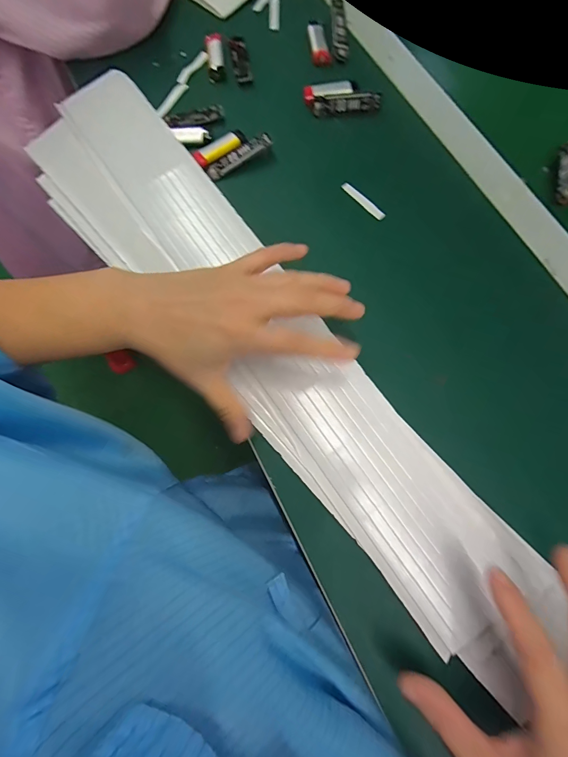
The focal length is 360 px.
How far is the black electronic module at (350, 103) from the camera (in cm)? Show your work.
Endpoints: (310, 107), (381, 102)
Real span ≈ 7.1 cm
Span in the image = √((381 - 310)² + (107 - 102)²) = 71 px
Depth = focal length × real span / span in the image = 360 × 7.1 / 71 = 36.0 cm
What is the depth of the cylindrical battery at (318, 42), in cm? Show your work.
Endpoints: (315, 22), (323, 66)
Real span ≈ 4.8 cm
Span in the image = √((323 - 315)² + (66 - 22)²) = 45 px
Depth = focal length × real span / span in the image = 360 × 4.8 / 45 = 38.4 cm
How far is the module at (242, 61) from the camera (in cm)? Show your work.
Endpoints: (236, 36), (245, 85)
Real span ≈ 5.4 cm
Span in the image = √((245 - 236)² + (85 - 36)²) = 50 px
Depth = focal length × real span / span in the image = 360 × 5.4 / 50 = 38.9 cm
